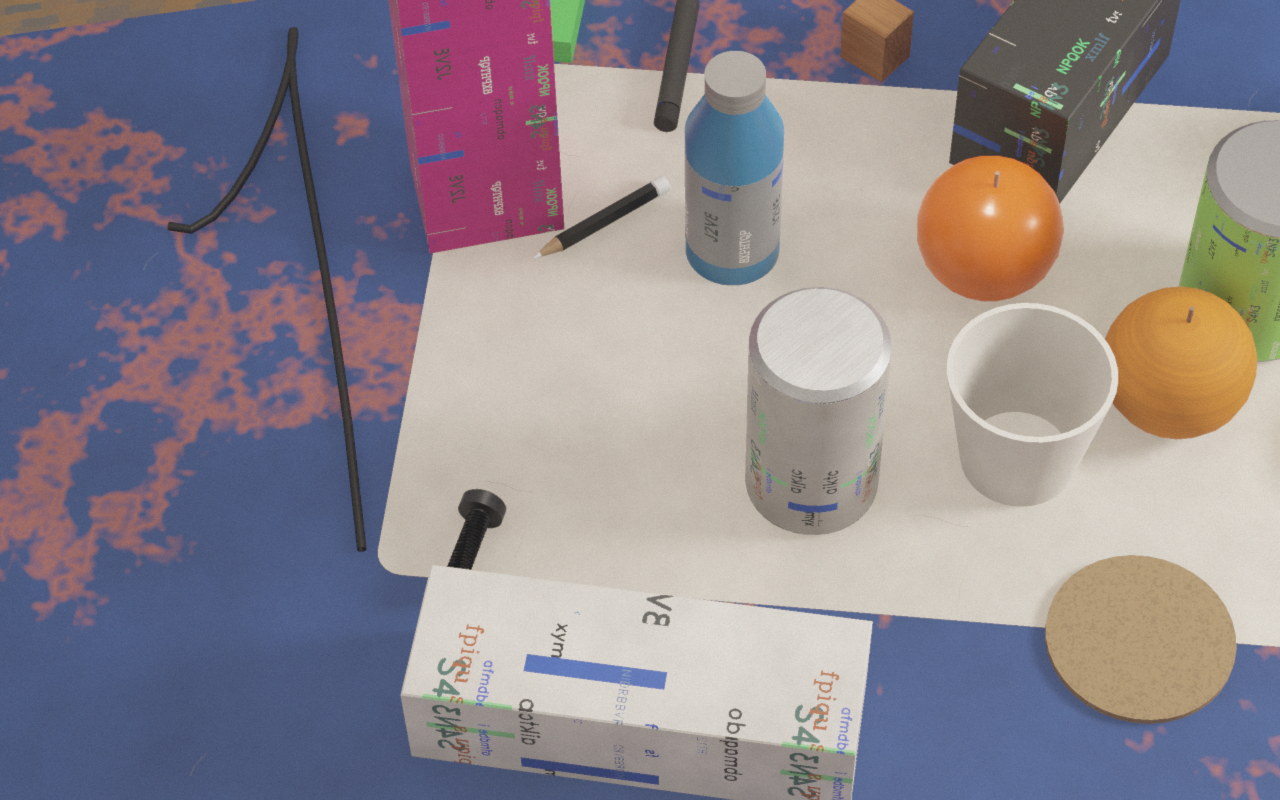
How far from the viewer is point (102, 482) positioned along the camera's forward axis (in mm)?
1388

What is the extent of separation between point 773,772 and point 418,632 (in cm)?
17.3

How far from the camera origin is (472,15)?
1325 mm

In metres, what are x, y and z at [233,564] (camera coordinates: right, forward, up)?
(-0.199, 1.359, -0.081)

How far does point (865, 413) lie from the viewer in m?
1.28

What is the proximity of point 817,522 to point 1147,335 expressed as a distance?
184 millimetres

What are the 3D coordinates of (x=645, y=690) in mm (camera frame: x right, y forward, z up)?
(2, 1247, -130)

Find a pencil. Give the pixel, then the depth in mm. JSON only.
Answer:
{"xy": [606, 216], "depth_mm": 1467}

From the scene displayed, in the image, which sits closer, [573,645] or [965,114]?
[573,645]

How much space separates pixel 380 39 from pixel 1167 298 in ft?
1.55

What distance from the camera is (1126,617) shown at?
1328 mm

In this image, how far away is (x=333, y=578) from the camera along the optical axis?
1.35m

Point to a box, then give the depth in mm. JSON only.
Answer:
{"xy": [635, 687], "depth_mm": 1248}

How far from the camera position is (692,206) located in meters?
1.42

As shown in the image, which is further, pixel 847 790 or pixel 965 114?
pixel 965 114

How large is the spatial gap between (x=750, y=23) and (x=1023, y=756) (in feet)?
1.56

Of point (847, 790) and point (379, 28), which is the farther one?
point (379, 28)

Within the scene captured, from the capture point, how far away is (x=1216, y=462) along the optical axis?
1.38 metres

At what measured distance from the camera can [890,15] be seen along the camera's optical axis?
4.942 feet
